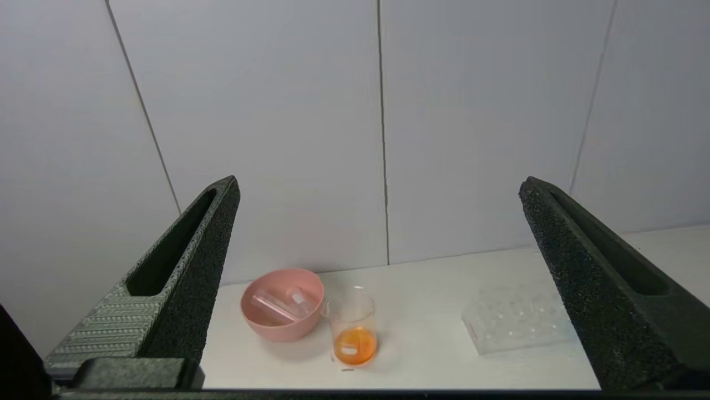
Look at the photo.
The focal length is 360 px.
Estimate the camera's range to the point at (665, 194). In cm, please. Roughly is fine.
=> 77 cm
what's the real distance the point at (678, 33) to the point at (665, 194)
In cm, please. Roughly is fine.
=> 34 cm
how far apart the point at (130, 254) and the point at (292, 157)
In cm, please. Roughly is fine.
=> 39 cm
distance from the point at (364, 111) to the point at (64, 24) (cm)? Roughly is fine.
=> 47 cm
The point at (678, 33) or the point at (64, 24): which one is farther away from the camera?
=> the point at (678, 33)
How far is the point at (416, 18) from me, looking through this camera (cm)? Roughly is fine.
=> 56 cm
